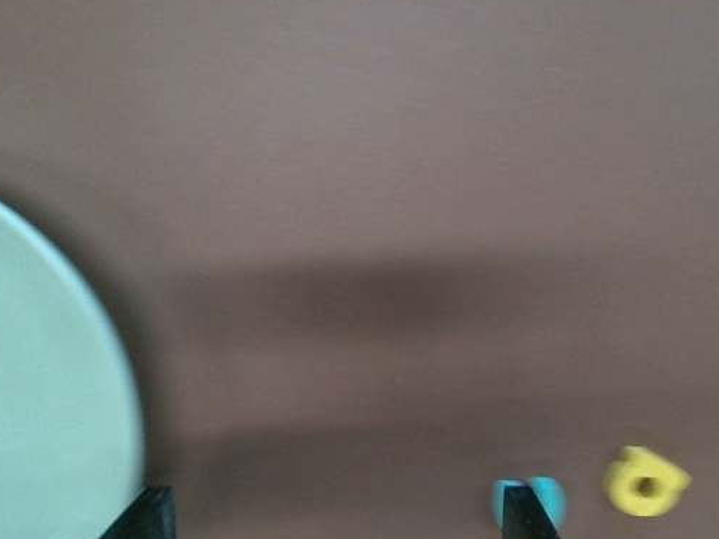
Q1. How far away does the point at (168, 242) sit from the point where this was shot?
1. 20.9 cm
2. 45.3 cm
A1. 1

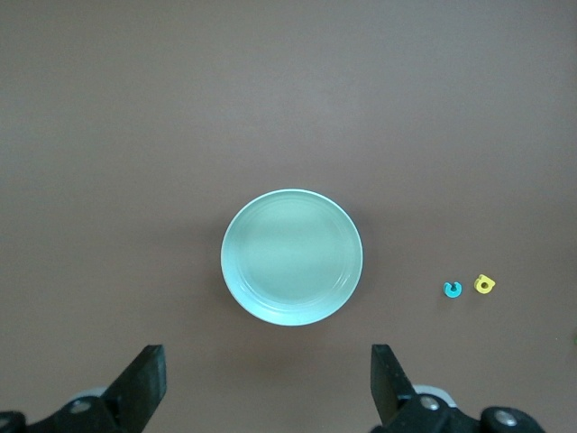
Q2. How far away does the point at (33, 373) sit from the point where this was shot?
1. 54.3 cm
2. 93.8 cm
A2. 1

